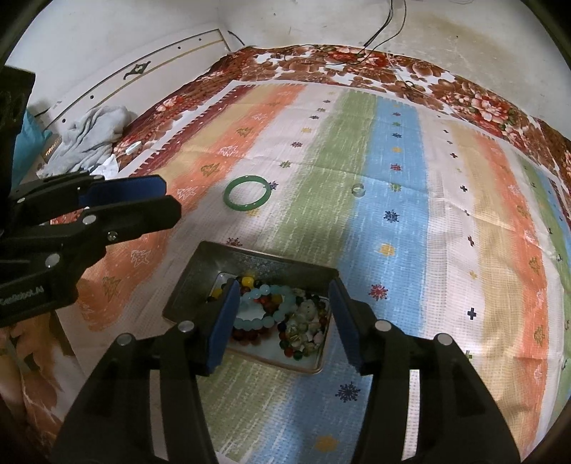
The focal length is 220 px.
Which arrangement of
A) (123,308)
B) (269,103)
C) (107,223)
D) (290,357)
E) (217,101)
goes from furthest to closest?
(217,101)
(269,103)
(123,308)
(290,357)
(107,223)

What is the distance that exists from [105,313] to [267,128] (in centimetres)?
47.1

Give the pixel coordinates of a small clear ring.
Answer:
(359, 189)

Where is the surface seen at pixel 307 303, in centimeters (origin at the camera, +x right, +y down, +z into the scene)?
(2.4, 7.7, 22.4)

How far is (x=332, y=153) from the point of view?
37.9 cm

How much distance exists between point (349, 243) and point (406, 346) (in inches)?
8.41

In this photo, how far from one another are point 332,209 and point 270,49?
1060 mm

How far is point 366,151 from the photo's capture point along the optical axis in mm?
376

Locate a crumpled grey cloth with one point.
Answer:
(96, 136)

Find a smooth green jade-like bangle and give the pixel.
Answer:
(246,195)

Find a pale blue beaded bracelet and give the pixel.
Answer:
(266, 303)

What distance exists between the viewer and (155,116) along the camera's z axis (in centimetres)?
59.7

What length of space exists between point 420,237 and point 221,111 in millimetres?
581

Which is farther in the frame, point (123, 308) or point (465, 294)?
point (123, 308)

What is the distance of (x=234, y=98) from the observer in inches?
23.22

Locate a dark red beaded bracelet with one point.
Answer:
(246,334)

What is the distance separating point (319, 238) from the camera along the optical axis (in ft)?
0.917

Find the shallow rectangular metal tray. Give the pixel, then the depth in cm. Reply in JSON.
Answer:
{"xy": [200, 266], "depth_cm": 21.4}

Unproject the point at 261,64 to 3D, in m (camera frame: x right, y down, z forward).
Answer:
(-0.108, -0.731, 0.753)

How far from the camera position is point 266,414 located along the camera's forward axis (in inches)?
6.12

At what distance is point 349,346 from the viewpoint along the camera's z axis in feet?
0.256

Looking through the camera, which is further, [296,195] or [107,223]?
[296,195]

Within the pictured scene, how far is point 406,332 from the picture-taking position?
0.193 m
